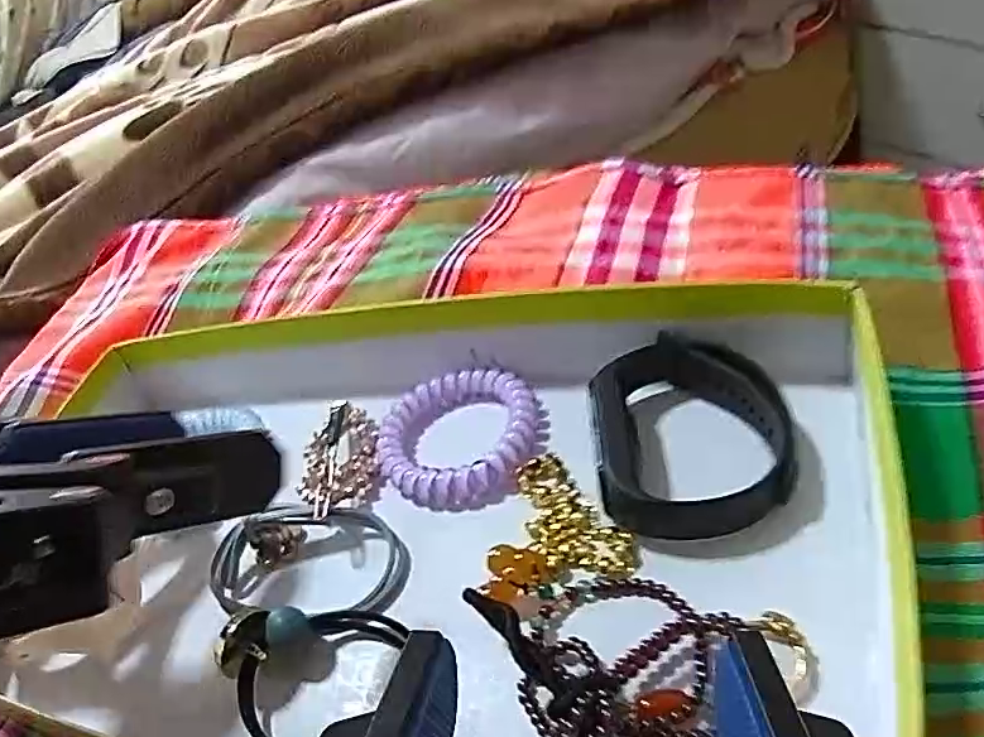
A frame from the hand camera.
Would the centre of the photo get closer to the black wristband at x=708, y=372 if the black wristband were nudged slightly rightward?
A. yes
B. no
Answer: B. no
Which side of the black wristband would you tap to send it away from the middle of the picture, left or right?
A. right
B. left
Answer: B. left
